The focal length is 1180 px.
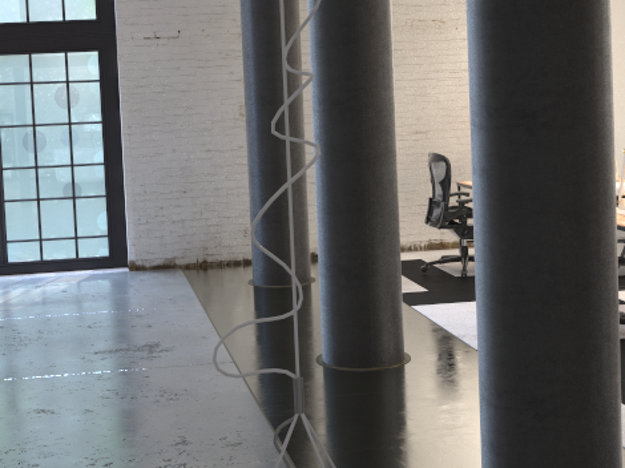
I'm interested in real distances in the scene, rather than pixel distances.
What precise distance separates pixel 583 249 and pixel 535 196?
0.85 ft

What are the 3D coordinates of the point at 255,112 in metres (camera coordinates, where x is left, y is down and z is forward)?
(0.50, -1.07, 10.35)

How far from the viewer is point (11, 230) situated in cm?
1169

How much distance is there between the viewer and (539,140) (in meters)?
4.29

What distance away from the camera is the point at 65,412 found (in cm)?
671

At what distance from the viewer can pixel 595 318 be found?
14.5 ft

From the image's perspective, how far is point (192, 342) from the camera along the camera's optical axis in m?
8.40

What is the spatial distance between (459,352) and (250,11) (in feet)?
12.9

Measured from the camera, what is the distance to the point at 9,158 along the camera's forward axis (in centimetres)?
1160

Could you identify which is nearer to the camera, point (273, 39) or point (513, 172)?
point (513, 172)

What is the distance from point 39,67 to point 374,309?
5.55 metres

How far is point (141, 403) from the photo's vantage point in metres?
6.86

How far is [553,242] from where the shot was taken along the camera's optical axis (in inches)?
171

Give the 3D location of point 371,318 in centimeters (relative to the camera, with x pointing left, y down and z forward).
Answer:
(-36, 52, 746)

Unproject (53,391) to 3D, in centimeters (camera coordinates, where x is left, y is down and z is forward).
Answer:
(158, 96, 718)

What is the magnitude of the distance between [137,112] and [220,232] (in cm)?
145

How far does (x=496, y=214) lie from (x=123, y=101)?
7.56 m

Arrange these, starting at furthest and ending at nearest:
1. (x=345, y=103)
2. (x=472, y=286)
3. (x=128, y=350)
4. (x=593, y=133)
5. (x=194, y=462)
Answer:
(x=472, y=286) → (x=128, y=350) → (x=345, y=103) → (x=194, y=462) → (x=593, y=133)

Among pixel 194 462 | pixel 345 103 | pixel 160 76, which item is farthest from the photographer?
pixel 160 76

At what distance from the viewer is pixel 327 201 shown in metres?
7.44

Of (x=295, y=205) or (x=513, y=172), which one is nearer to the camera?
(x=513, y=172)

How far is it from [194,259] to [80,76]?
2170 millimetres

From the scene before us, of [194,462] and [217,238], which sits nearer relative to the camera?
[194,462]
